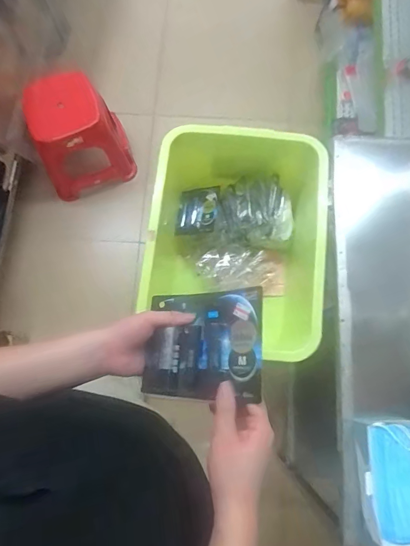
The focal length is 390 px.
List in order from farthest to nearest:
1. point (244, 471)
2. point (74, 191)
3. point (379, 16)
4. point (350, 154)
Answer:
point (74, 191) > point (379, 16) > point (350, 154) > point (244, 471)

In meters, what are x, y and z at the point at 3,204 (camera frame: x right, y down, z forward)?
(-0.713, -0.242, 1.373)

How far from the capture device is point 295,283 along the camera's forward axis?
40.66 inches

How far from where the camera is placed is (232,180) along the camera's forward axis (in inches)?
40.34

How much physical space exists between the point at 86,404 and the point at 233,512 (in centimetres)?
29.1

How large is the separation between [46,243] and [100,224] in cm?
24.3

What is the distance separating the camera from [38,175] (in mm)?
1535

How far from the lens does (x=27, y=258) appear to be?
1.677 meters

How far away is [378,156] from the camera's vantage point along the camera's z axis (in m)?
0.837

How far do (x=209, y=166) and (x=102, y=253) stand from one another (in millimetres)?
853

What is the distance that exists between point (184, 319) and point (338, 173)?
0.552 meters

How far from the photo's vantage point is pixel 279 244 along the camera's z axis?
1.064 metres

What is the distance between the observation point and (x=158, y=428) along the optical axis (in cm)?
59.4

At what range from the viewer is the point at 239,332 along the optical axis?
46.3 cm

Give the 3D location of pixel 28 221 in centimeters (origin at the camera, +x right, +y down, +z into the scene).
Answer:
(-74.8, -21.8, 165.1)

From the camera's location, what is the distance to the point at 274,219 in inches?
37.97

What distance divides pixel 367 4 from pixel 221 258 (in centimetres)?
139.0

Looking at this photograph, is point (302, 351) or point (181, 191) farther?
point (181, 191)

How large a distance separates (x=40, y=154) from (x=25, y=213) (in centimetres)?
30.4

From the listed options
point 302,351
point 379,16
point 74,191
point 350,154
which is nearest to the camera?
point 302,351

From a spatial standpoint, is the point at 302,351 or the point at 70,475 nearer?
the point at 70,475

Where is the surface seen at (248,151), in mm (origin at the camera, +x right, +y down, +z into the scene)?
(103, -288, 922)
